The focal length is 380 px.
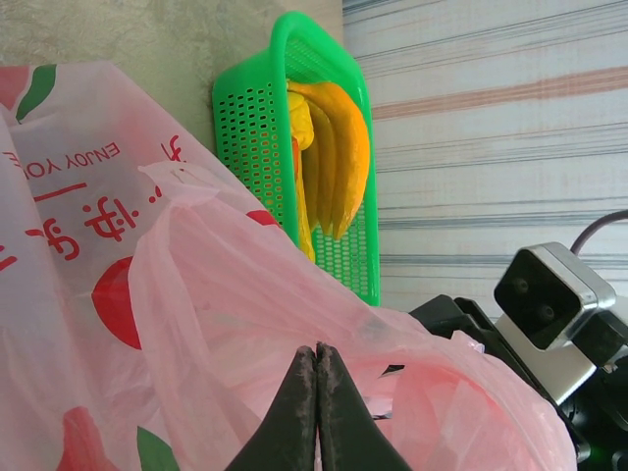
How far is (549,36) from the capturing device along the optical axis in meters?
0.65

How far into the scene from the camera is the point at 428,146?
73.8 cm

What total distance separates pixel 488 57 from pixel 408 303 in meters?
0.48

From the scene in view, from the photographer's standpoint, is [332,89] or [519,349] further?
[332,89]

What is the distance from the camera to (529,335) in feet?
0.65

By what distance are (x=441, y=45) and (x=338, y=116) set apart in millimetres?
411

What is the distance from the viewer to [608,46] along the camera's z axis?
2.025ft

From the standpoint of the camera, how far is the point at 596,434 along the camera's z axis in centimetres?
23.0

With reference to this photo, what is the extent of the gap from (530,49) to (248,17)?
0.51m

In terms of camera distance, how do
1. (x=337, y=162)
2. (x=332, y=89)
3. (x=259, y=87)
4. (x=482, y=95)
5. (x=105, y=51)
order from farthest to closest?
(x=482, y=95) → (x=337, y=162) → (x=332, y=89) → (x=259, y=87) → (x=105, y=51)

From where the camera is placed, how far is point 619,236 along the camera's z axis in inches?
24.52

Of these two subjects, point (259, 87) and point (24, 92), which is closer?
point (24, 92)

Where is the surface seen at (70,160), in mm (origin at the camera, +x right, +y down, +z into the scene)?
(-141, -43, 222)

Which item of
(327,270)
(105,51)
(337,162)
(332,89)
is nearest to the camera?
(105,51)

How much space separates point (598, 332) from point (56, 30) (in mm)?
346

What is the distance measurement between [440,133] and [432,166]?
6.2cm

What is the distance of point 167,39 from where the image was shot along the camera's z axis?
0.32 meters

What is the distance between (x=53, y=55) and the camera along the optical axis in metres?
0.23

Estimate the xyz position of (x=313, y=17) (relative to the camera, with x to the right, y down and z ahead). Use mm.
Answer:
(6, -346, 610)

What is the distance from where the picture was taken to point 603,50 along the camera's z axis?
0.62 metres

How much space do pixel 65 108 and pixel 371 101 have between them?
0.64 m

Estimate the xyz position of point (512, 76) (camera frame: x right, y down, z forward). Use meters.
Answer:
(0.360, -0.279, 0.673)

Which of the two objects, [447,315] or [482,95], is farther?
[482,95]
